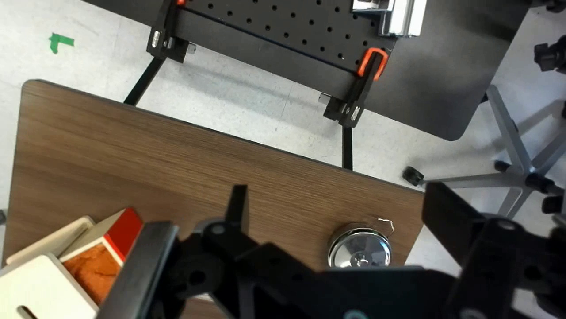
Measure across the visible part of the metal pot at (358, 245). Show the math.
Physical size ~ 9.5 cm
Opposite edges: (329, 243), (389, 242)
Size in the image = sqrt((389 - 329)**2 + (243 - 242)**2) = 60 px
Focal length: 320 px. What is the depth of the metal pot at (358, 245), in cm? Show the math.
Depth = focal length * physical size / size in the image = 320 * 9.5 / 60 = 50.7 cm
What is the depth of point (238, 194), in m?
0.142
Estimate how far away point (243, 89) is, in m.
1.194
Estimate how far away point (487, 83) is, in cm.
52.0
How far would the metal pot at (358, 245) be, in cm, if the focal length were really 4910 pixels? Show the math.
Depth = focal length * physical size / size in the image = 4910 * 9.5 / 60 = 777.4 cm
